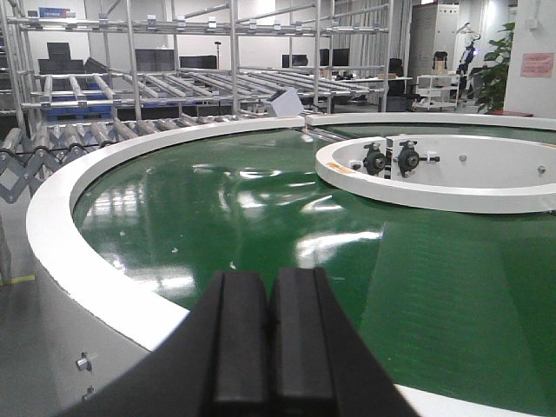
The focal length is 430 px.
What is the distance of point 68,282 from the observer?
1.378 feet

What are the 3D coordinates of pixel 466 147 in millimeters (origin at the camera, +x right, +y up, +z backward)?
(552, 123, -1232)

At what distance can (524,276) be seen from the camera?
1.730 feet

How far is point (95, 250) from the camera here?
602 millimetres

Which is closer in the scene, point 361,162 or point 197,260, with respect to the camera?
point 197,260

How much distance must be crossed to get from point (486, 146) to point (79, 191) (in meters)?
1.042

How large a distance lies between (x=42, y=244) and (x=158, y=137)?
797 mm

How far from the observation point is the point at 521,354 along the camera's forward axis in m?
0.391

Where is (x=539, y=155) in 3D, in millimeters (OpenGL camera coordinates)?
(677, 91, -1106)

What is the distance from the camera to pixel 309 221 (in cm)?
70.9

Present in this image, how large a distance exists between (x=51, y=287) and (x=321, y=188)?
0.569 m

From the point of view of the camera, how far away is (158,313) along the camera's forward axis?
1.199 feet

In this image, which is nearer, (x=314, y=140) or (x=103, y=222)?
(x=103, y=222)

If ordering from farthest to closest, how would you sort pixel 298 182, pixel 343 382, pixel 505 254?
pixel 298 182 → pixel 505 254 → pixel 343 382

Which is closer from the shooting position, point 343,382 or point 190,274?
point 343,382

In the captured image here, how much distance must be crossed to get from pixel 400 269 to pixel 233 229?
261 mm

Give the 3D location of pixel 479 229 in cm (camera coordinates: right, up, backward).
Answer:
(31.8, -6.0, -66.6)

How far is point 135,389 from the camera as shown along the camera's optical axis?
73 mm

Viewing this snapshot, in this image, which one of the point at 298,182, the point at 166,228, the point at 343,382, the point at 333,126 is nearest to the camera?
the point at 343,382

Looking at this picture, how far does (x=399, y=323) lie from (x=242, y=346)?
0.389 meters

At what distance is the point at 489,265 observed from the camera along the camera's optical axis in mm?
557

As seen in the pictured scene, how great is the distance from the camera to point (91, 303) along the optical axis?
38.2 cm

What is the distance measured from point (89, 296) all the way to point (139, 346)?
0.100 meters
